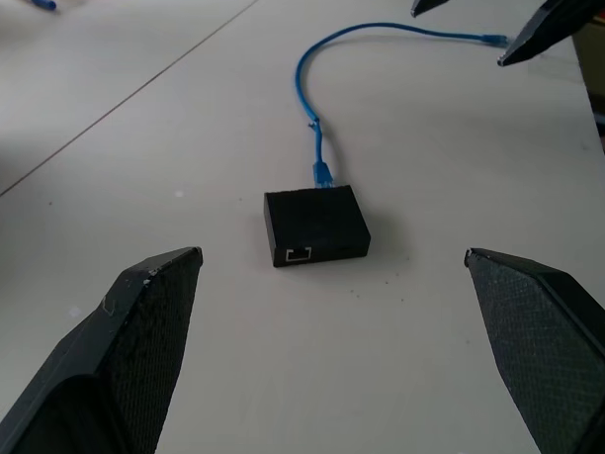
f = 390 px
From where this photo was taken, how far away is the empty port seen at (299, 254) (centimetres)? 22.2
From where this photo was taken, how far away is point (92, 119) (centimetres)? 32.0
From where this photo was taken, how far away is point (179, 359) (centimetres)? 8.3
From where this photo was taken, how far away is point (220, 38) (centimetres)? 42.2
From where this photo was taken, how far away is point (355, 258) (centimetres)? 23.4
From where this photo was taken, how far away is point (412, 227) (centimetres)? 25.2
